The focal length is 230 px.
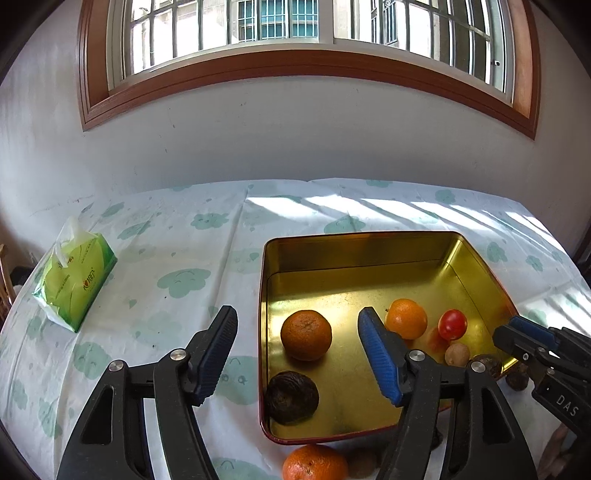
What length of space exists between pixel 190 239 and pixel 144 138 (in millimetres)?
439

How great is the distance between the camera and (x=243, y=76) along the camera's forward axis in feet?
1.29

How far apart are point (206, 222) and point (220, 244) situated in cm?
6.7

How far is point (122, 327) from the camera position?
184 millimetres

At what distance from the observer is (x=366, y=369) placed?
164 millimetres

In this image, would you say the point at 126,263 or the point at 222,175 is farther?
the point at 222,175

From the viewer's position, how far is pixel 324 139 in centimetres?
50.1

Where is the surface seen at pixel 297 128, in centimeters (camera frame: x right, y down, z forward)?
(0.3, -28.8, 48.5)

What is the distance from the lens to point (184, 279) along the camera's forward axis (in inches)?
9.48

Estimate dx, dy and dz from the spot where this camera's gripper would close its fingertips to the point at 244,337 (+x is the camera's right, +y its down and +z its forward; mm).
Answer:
(-46, 45, 60)

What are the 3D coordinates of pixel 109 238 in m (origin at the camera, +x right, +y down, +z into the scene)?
(-0.339, -0.021, 0.308)

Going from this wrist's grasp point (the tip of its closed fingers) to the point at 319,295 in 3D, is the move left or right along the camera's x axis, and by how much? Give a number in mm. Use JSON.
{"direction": "right", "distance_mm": 24}

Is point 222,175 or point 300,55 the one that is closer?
point 300,55

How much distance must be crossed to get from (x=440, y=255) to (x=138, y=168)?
0.76 m

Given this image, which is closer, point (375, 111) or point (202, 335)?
point (202, 335)

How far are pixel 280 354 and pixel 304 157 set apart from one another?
1.565 feet

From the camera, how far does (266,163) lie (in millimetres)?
542

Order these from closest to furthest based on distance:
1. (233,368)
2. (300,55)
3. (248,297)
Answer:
(233,368), (248,297), (300,55)

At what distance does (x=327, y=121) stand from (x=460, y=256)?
0.42 m

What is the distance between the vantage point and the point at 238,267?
10.18 inches

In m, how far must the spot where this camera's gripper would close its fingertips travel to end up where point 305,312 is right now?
0.05

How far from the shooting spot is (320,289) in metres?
0.23

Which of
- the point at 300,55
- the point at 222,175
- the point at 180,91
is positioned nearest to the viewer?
the point at 300,55

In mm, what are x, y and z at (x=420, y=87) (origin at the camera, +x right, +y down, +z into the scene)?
(301, -394, 384)

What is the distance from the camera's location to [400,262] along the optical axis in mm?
253

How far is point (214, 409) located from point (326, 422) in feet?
0.28

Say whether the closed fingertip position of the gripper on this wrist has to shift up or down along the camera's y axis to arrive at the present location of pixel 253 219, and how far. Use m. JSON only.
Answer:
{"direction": "up", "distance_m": 0.079}
